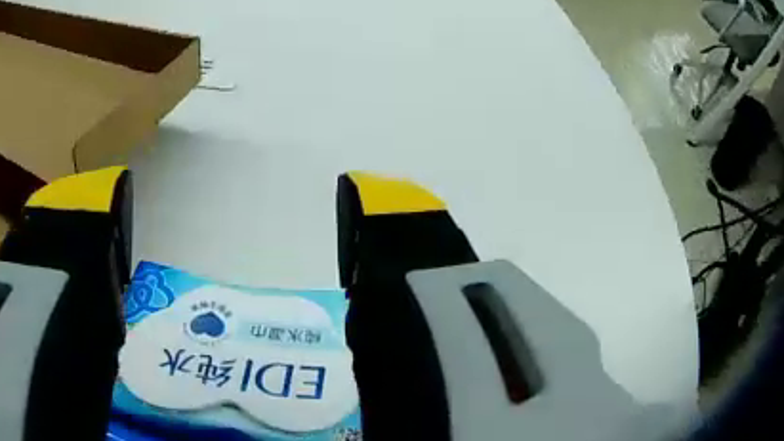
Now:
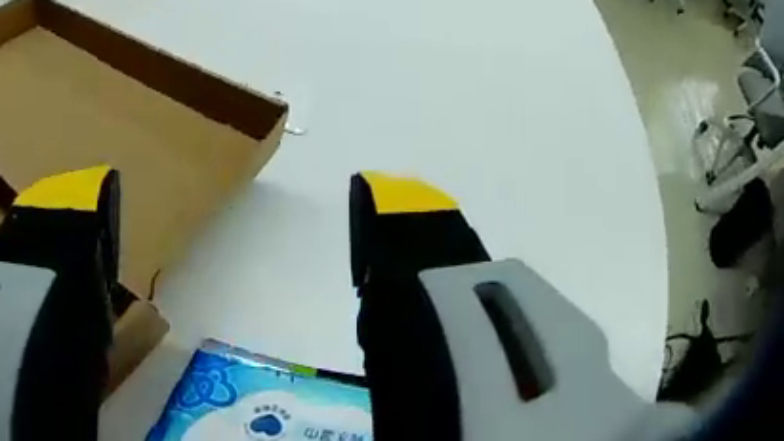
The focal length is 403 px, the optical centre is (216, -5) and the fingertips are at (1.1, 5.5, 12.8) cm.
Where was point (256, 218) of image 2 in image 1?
[195, 162]
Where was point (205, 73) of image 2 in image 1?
[131, 27]
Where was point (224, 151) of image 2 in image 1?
[148, 89]
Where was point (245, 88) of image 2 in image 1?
[164, 33]
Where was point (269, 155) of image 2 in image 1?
[191, 84]
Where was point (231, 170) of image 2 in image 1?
[154, 103]
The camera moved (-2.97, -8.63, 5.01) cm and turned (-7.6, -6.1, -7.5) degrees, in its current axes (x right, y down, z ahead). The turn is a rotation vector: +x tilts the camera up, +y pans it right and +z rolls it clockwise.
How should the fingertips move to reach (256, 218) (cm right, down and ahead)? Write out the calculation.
Same point in image 1: (195, 162)
Lens distortion: too large to triangulate
Estimated depth ≈ 29.5 cm
Right of the camera ≈ 3.3 cm
Down from the camera ≈ 18.4 cm
From the fingertips = (right, down, depth) − fingertips = (3.3, 18.4, 29.5) − (1.1, 5.5, 12.8) = (2.2, 12.9, 16.7) cm
If I closed now, would that point be between the fingertips? no
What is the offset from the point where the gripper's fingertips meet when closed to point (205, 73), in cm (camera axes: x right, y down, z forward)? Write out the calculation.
Same point in image 1: (131, 27)
Lens distortion: small
With the camera's turn undone = (131, 27) rotated by (7.6, 6.1, 7.5) degrees = (175, -35)
Shift in y = -35 − 73 = -108 px
Pixels from centre = -35 − (-5) = -30 px
Depth = (focal length × move down − pixels from centre × move ahead) / shift = (403 × (-8.63) − (-30) × 5.01) / (-108) = (-3477.89 − (-150.3)) / (-108) = -3327.59 / (-108) = 30.8 cm
Right of the camera ≈ -0.9 cm
Down from the camera ≈ 6.1 cm
From the fingertips = (right, down, depth) − fingertips = (-0.9, 6.1, 30.8) − (1.1, 5.5, 12.8) = (-2.0, 0.6, 18.0) cm
If I closed now, would that point be between the fingertips? no
